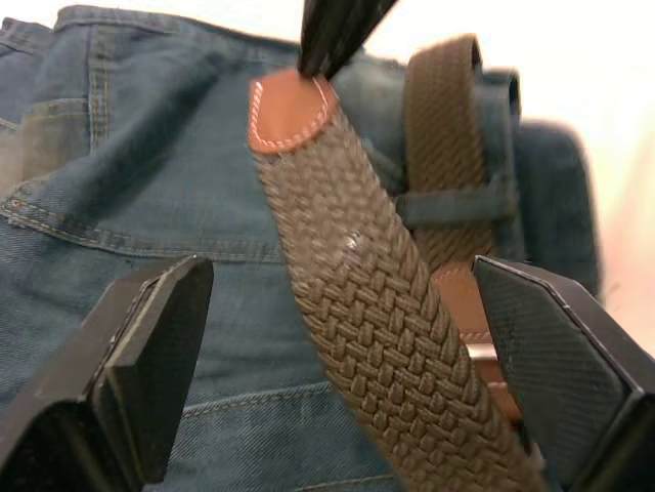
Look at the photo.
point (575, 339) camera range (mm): 65
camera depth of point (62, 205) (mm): 200
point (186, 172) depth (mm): 219
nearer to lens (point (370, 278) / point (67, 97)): point (370, 278)
